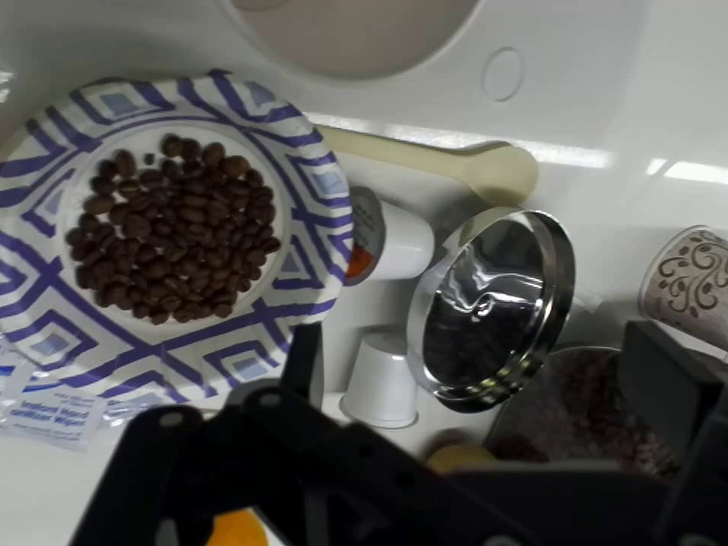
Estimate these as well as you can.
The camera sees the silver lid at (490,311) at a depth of 14.1 in.
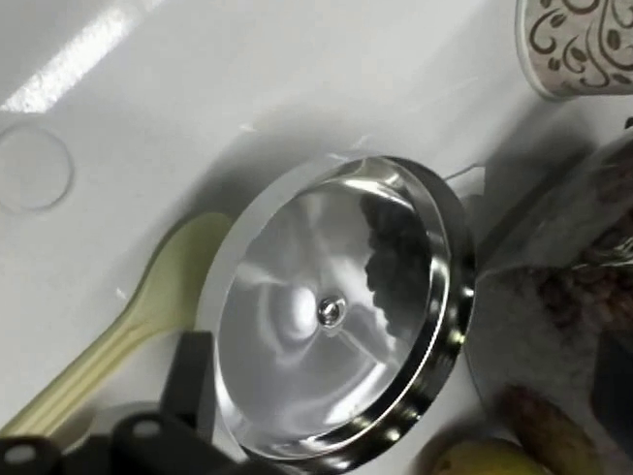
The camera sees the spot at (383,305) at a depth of 11.6 in.
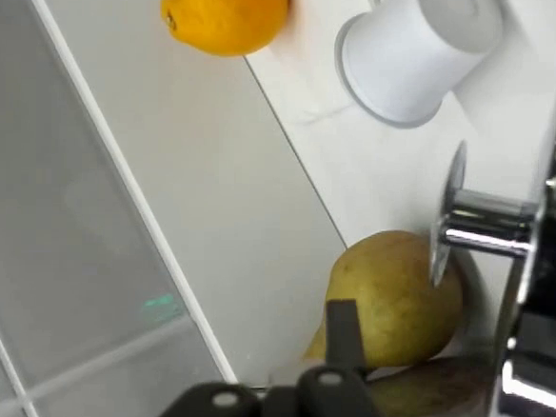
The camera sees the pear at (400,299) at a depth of 12.4 in.
